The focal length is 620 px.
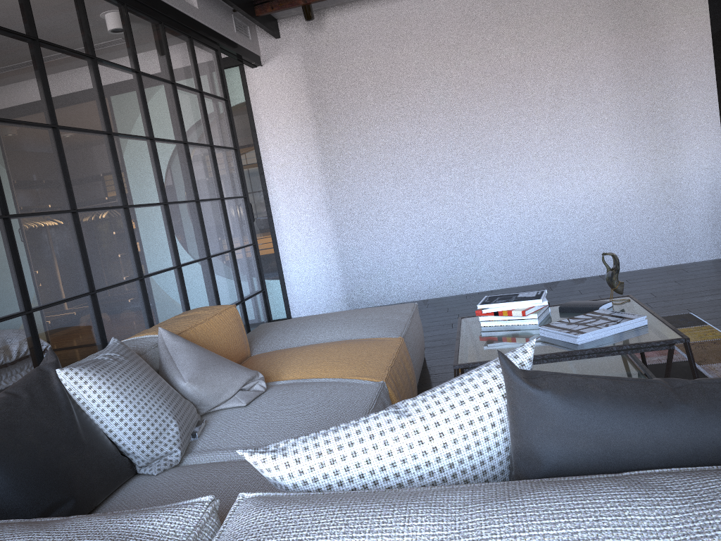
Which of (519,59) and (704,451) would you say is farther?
(519,59)

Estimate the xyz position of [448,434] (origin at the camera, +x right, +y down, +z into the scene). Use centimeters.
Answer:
(13, 23, 91)

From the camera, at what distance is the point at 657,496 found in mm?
679

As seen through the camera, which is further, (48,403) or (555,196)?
(555,196)

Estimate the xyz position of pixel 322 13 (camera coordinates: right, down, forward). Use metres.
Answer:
(-0.34, -2.34, 5.58)

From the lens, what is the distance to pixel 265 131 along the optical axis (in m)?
5.83

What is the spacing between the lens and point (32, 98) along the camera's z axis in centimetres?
264

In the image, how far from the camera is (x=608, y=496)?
690mm

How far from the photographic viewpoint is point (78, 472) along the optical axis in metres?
1.48

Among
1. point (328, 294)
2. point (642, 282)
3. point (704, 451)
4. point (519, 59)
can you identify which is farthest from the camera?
point (328, 294)

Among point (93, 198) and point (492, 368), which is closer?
point (492, 368)

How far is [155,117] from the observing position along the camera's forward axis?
12.1 feet

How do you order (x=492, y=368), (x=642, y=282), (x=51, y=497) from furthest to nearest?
(x=642, y=282) > (x=51, y=497) > (x=492, y=368)

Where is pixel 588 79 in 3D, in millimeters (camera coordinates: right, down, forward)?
(1925, -1650, 5277)

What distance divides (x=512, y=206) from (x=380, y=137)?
1338mm

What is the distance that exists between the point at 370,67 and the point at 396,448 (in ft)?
16.8

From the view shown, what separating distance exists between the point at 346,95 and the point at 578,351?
4.13 m

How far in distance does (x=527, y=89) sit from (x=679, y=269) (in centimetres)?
197

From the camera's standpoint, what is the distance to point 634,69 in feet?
17.1

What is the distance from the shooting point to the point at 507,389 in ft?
2.83

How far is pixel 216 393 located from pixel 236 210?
9.29ft

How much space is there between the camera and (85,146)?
9.70 ft

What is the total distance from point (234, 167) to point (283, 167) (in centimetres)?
112
